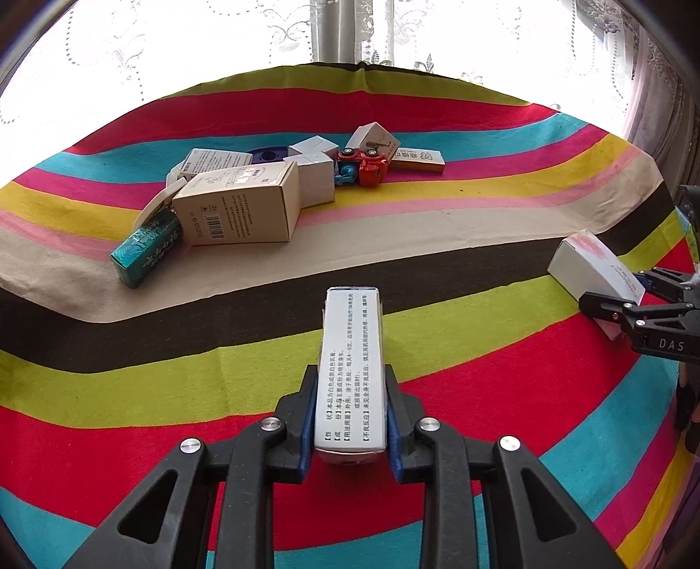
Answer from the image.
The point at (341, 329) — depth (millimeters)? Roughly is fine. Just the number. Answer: 106
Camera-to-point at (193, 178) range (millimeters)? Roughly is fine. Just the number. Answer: 187
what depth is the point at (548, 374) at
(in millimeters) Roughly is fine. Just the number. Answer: 120
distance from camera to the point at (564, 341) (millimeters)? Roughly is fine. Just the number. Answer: 133
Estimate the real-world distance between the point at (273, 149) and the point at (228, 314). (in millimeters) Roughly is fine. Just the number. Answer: 202
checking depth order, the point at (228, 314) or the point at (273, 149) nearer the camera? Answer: point at (228, 314)
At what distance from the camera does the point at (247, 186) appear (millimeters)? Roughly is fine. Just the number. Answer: 165
